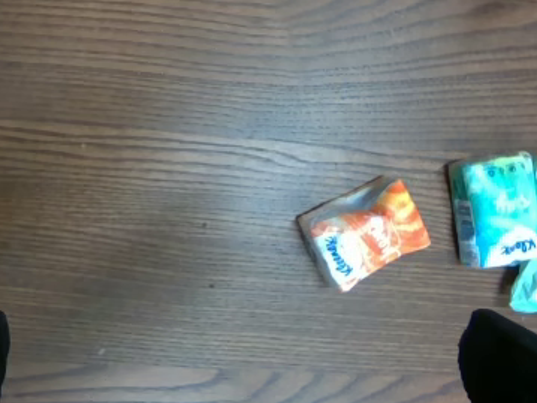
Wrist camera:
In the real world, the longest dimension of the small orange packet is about 8 centimetres.
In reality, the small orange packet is 5 centimetres wide.
